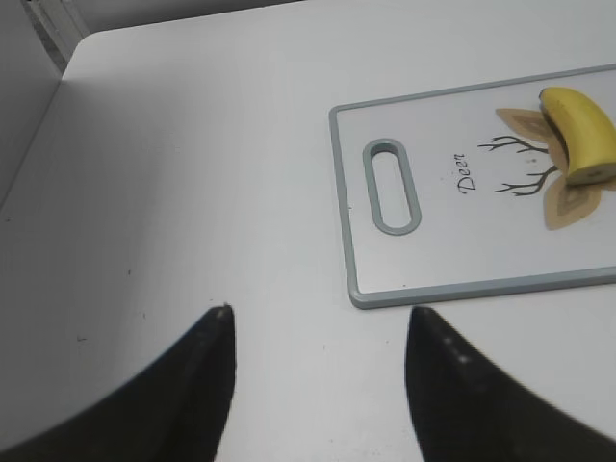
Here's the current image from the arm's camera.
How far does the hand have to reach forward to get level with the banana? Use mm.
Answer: 287 mm.
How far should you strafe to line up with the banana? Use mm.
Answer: 220 mm right.
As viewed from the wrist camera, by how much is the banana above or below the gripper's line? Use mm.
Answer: 4 mm up.
